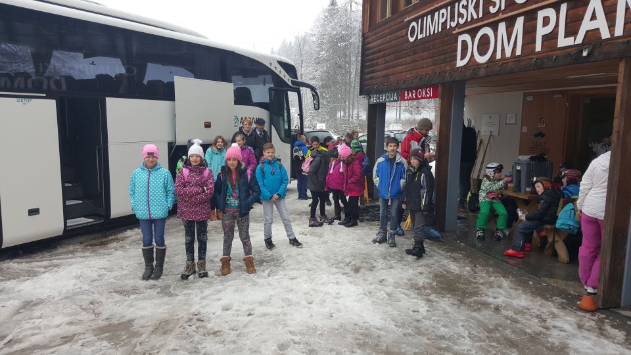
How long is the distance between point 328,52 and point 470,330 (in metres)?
51.2

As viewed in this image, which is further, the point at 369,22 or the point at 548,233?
the point at 369,22

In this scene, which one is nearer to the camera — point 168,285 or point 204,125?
point 168,285

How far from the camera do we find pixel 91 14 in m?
6.93

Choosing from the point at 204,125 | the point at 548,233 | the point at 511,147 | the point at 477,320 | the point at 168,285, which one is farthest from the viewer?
the point at 511,147

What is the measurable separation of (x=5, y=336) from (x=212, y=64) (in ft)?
22.3

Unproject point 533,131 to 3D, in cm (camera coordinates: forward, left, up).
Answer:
(1016, -547, 116)

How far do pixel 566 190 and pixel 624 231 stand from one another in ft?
6.20

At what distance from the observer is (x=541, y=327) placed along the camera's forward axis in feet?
13.6

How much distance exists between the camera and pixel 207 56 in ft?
30.1

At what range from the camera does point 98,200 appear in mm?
7570

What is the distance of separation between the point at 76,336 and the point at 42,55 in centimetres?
451

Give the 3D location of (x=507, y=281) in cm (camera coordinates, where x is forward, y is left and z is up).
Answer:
(538, -256, -138)

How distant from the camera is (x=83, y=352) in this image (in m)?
3.68

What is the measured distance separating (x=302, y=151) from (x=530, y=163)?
19.3ft

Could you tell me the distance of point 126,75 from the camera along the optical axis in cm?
749

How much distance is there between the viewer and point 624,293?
4551 mm

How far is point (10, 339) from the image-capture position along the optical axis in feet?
12.8

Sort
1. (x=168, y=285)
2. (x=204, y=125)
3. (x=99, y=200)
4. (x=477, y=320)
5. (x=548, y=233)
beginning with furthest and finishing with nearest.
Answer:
(x=204, y=125) → (x=99, y=200) → (x=548, y=233) → (x=168, y=285) → (x=477, y=320)

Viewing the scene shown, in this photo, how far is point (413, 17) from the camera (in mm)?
8164

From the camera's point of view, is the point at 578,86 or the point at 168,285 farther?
the point at 578,86

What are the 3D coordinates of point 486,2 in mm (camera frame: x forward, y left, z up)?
(6234, -2627, 2687)

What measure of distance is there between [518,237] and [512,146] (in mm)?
5284
